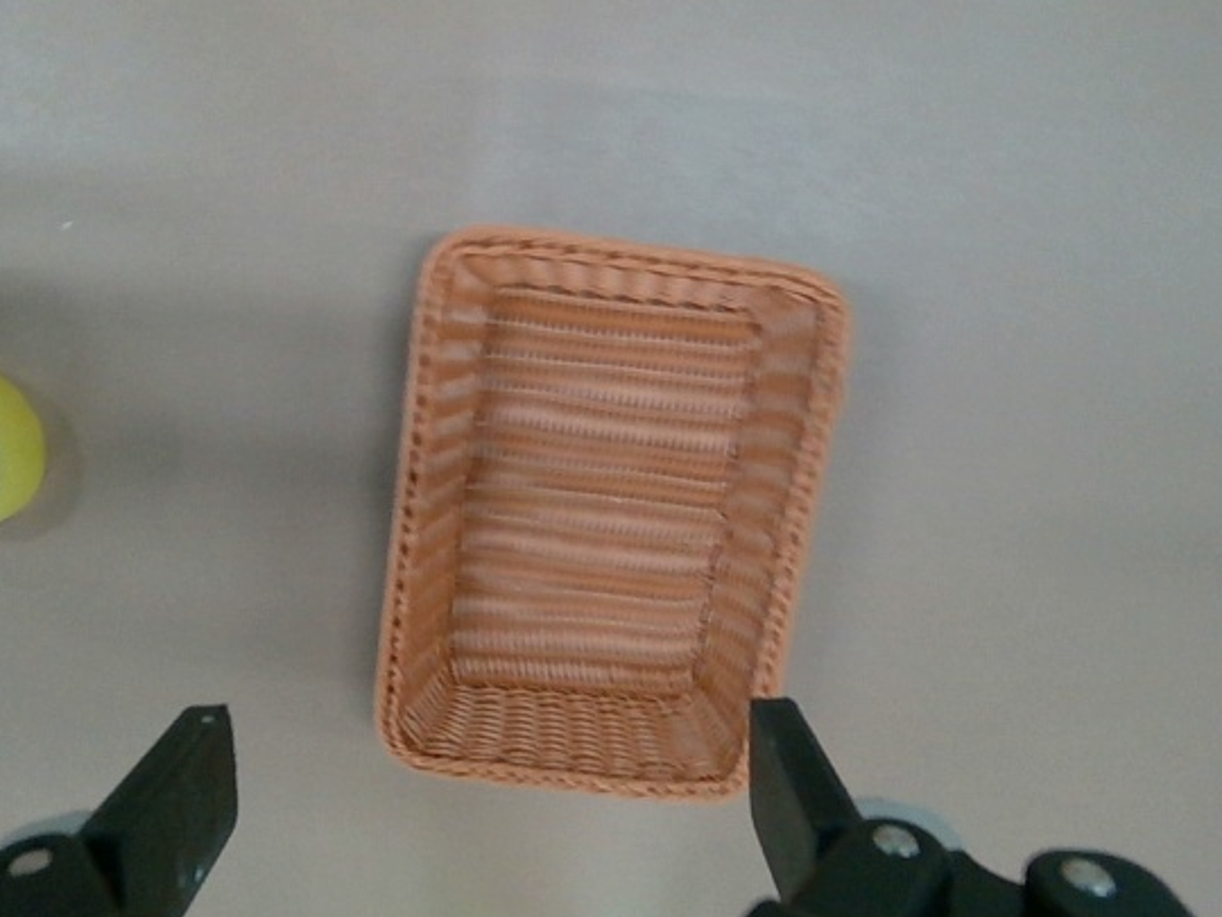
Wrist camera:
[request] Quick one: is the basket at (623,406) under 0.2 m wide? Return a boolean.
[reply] false
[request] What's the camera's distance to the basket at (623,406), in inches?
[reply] 22.2 in
